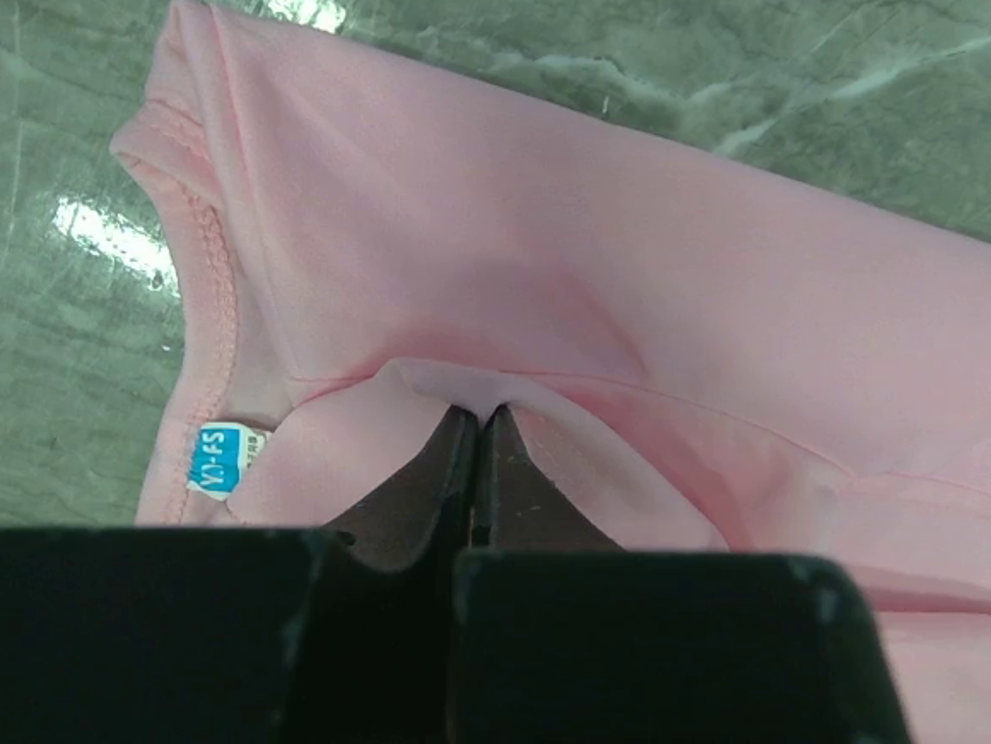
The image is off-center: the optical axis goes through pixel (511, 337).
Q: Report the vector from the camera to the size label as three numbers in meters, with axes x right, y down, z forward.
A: (-0.079, 0.030, 0.185)
